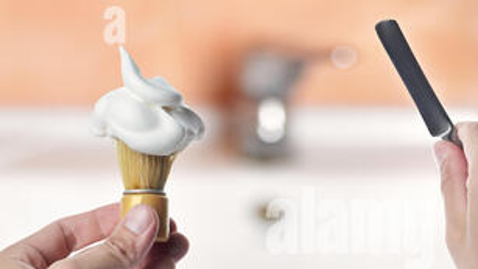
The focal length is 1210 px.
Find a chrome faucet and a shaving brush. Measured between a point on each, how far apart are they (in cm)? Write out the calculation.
Chrome faucet: pixel (265, 103), depth ≈ 134.1 cm
Shaving brush: pixel (145, 136), depth ≈ 81.9 cm
Difference in the image plane ≈ 9.5 cm
Depth difference = 134.1 − 81.9 = 52.2 cm
Total distance = √(difference in the image plane² + depth difference²) = √(9.5² + 52.2²) = 53.1 cm
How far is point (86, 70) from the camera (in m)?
1.38
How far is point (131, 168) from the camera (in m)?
0.84
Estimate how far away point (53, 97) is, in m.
1.40
